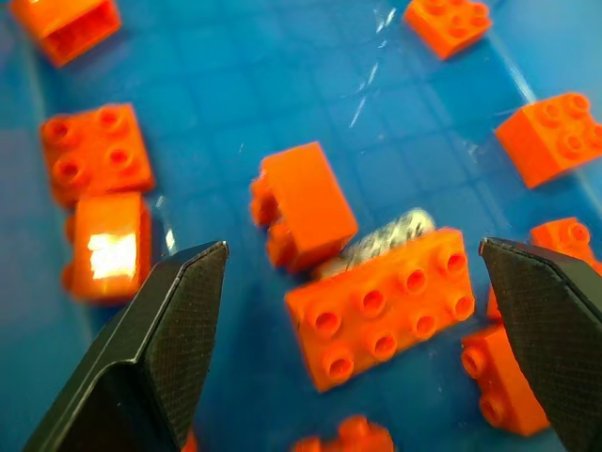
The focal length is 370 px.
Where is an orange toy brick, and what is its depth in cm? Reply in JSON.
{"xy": [356, 317], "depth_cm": 11.1}
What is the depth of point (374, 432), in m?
0.107
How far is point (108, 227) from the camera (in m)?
0.110
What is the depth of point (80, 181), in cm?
11.6
